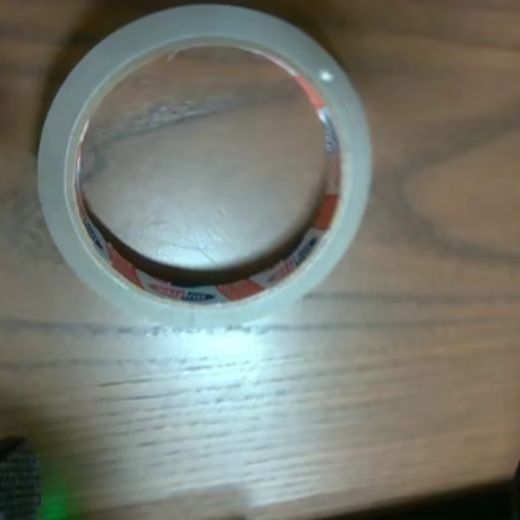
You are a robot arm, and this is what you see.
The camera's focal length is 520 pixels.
(1) Is the pointing axis of your fingers within 40 millimetres of the tape roll near <193, 26>? Return a boolean.
Solution: false
(2) How far ahead along the tool axis is the tape roll near <193, 26> from the TCP?
Solution: 73 millimetres
